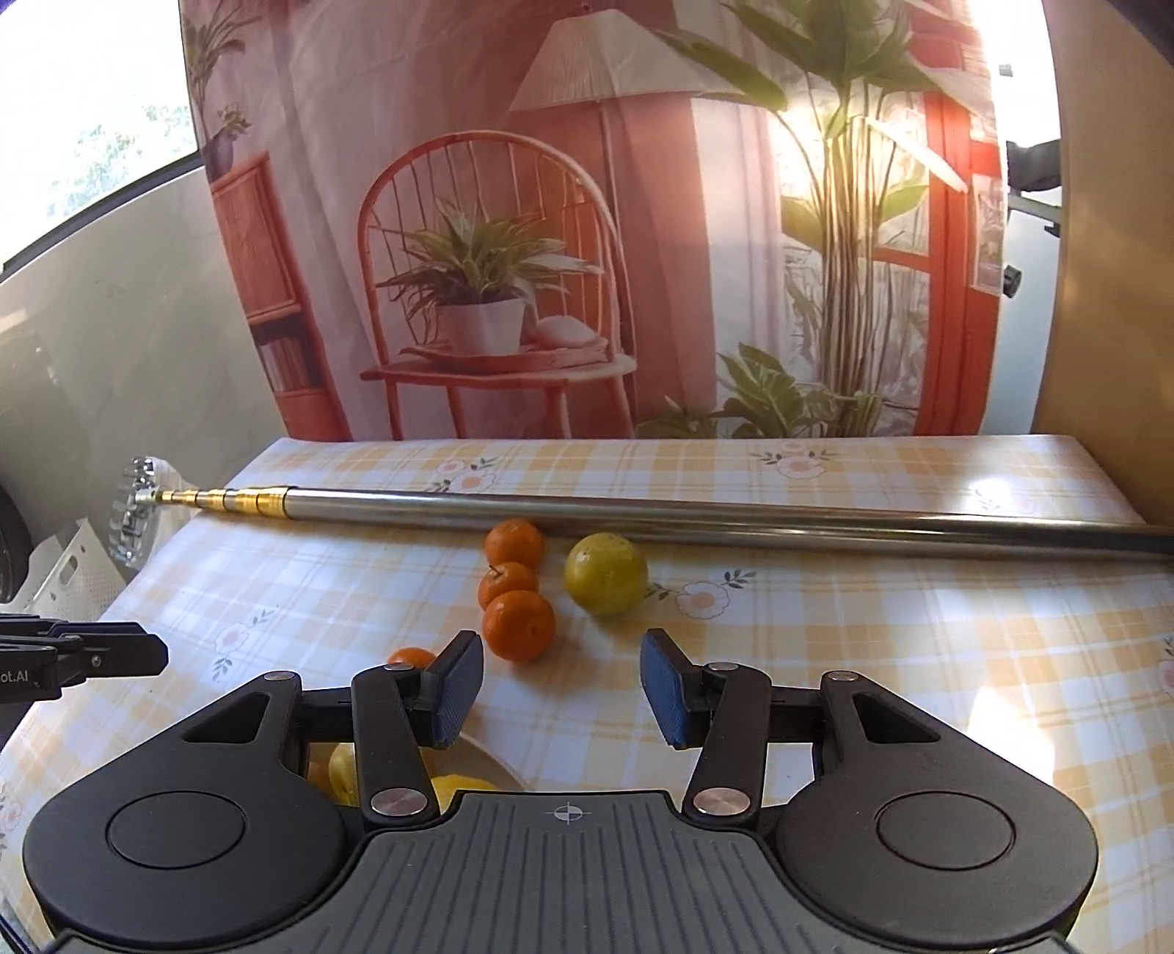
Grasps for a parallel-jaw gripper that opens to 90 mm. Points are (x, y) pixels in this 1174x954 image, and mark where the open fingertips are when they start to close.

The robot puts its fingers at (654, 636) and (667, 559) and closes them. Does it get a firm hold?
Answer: No

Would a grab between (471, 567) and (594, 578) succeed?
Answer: No

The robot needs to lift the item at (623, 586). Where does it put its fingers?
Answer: [[543, 582], [678, 592]]

